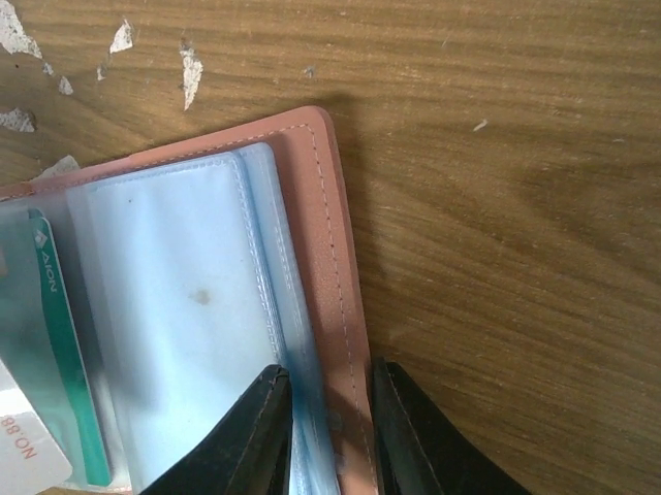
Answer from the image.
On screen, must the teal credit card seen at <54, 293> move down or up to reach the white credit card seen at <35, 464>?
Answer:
down
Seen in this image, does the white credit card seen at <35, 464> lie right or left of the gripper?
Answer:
left
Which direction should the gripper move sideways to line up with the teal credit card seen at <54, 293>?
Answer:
left
